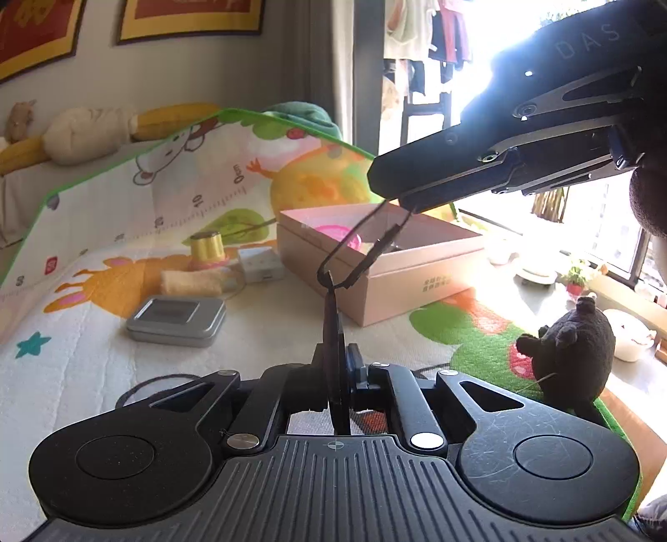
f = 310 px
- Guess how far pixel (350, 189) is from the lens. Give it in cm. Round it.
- Its depth is about 60 centimeters.
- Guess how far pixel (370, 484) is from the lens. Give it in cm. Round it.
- Its depth is about 5 centimeters.
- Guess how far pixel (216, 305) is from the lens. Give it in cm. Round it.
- Its depth is about 28 centimeters.
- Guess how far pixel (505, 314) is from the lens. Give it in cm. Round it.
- Its depth is about 32 centimeters.
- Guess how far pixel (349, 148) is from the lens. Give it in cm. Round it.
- Its depth is about 63 centimeters.
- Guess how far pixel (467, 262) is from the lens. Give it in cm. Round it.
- Its depth is about 35 centimeters.
